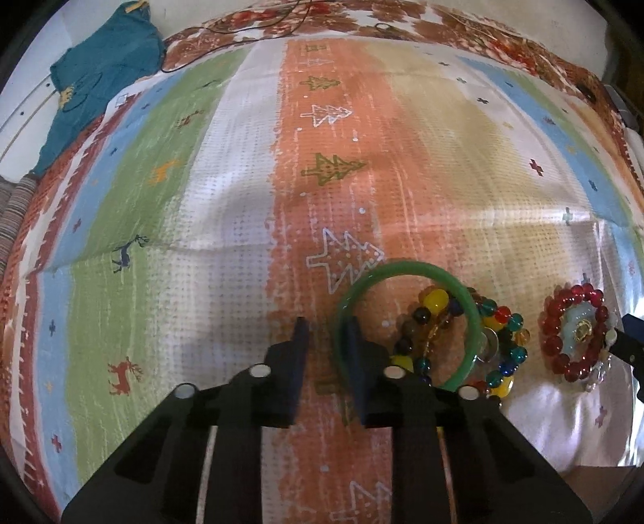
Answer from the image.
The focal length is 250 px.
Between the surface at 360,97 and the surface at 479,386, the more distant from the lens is the surface at 360,97.
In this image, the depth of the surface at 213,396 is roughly 68 millimetres.
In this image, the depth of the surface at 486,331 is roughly 112 millimetres.
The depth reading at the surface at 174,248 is 132 millimetres.
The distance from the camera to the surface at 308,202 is 145 millimetres.
